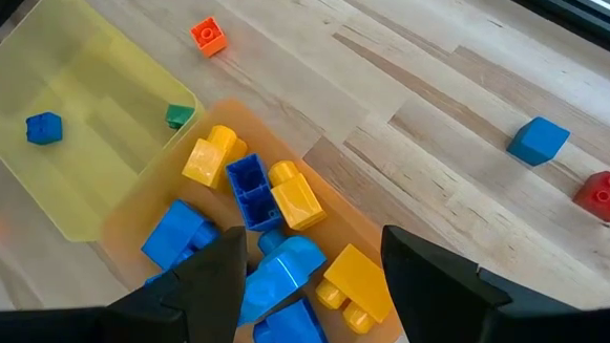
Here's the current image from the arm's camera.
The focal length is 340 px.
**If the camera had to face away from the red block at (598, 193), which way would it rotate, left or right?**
Left

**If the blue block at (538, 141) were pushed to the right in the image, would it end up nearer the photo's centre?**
No

